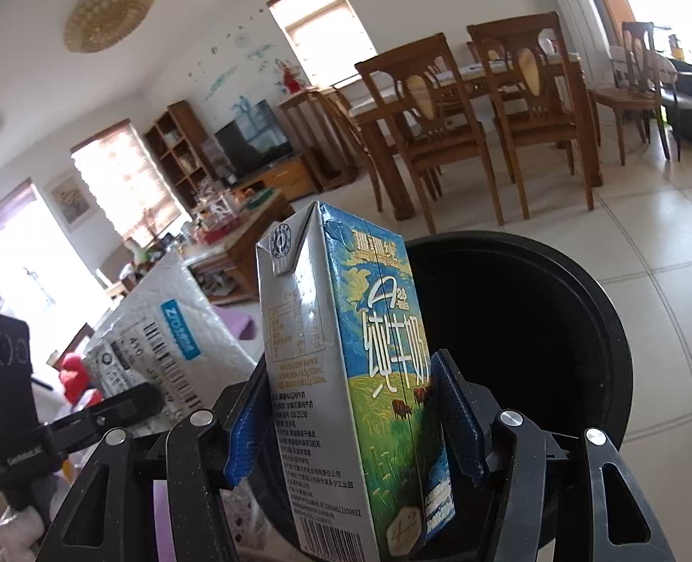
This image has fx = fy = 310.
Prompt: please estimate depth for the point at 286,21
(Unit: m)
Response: 2.56 metres

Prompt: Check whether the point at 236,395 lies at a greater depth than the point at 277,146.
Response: nope

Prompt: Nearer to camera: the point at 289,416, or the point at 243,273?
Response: the point at 289,416

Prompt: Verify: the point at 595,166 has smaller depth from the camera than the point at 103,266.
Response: yep

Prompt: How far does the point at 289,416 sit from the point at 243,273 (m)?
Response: 1.90 metres

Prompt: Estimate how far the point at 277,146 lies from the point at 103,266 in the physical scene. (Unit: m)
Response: 2.57 metres

